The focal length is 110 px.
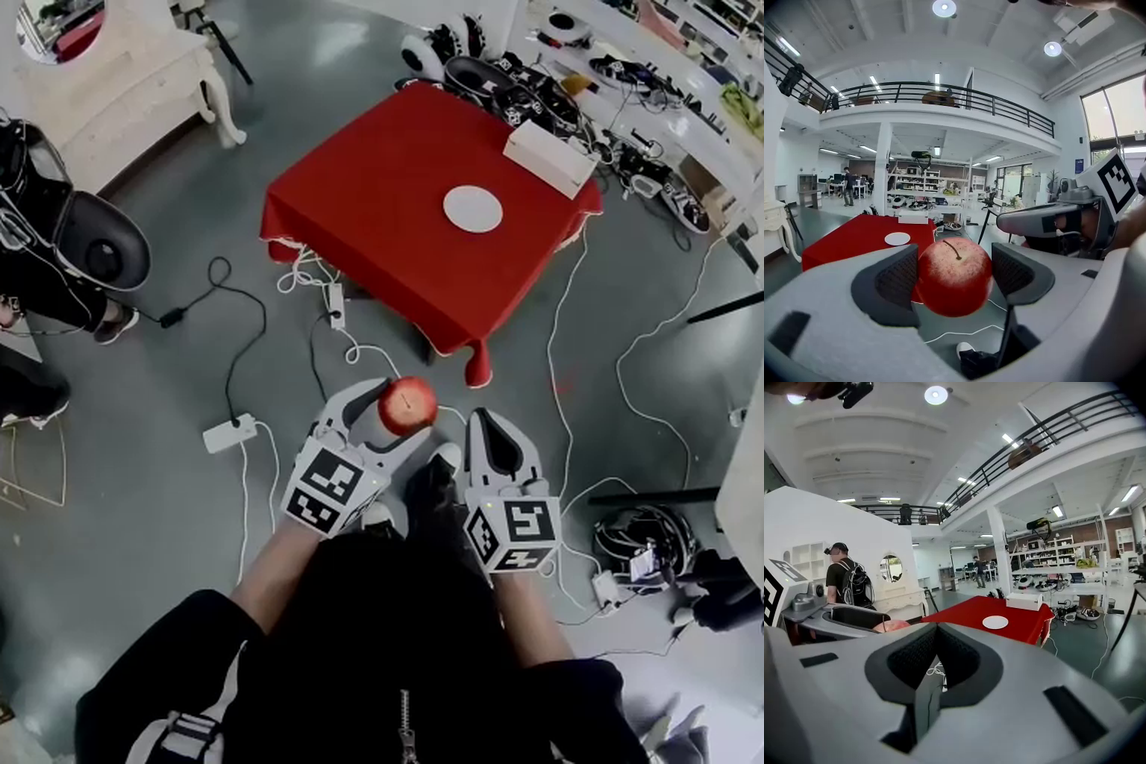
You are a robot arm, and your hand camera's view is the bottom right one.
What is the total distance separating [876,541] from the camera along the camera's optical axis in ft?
5.994

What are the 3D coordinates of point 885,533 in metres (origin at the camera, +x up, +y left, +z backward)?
(0.803, 1.405, -1.956)

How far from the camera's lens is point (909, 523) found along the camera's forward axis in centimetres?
400.0

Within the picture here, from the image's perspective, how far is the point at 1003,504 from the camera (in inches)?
94.63

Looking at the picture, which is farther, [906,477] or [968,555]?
[968,555]

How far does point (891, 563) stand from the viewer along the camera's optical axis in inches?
79.74

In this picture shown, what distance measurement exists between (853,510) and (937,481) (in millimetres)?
4228

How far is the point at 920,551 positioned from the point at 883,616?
538.5cm

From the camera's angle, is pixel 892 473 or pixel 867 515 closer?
pixel 867 515

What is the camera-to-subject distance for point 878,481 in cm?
392.9

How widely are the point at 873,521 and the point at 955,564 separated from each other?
5000 mm

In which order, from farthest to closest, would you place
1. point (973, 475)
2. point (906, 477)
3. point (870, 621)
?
point (906, 477) → point (973, 475) → point (870, 621)

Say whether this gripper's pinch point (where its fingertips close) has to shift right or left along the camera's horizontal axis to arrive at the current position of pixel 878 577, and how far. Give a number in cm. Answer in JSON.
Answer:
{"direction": "left", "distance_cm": 141.8}

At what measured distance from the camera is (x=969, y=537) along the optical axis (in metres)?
5.846

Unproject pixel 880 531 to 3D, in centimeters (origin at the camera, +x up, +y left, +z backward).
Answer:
(83.8, 147.6, -189.1)

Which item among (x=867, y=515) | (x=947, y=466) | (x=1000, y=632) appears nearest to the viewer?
(x=1000, y=632)

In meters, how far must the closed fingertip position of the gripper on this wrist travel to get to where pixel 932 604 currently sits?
3.649

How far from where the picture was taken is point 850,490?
3.595 meters

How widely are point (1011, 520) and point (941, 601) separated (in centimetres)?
426.3

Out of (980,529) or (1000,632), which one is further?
(980,529)

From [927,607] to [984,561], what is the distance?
5.481 m

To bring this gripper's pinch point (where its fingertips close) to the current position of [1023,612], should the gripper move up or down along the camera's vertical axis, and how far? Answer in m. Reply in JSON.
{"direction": "down", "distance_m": 0.220}

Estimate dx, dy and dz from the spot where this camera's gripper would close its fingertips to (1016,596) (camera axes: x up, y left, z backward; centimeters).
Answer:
(-13.4, -50.4, -73.2)

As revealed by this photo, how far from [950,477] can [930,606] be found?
6.397 metres

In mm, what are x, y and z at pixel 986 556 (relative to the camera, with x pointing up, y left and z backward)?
(1028, -2063, -7234)

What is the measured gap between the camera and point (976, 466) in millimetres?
4343

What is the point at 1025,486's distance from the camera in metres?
1.730
